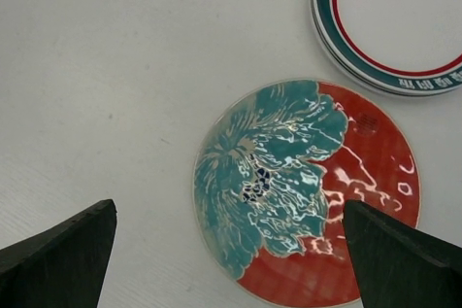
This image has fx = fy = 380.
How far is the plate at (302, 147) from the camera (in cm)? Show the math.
Actual size ≈ 21.4 cm
Edges: (232, 278), (372, 103)
Size in pixels = √((372 - 232)² + (278 - 103)²) = 224 px
Distance = focal length × actual size / size in pixels = 380 × 21.4 / 224 = 36.3 cm
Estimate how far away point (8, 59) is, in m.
0.399
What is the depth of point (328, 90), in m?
0.374
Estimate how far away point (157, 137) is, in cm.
38.7
